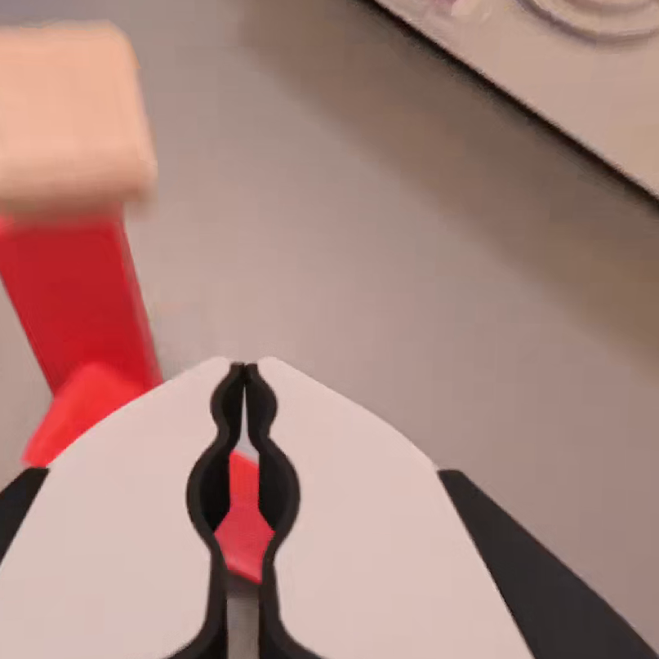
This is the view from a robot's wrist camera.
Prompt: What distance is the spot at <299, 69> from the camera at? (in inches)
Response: Somewhere near 11in.

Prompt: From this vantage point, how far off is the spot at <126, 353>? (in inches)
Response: The depth is 7in.

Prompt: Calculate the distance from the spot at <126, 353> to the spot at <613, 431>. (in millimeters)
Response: Somewhere around 173mm.

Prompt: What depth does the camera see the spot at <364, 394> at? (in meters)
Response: It's roughly 0.23m from the lens.

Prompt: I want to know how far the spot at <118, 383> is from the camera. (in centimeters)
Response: I'd estimate 18cm.

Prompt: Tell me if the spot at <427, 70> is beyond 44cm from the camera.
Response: No

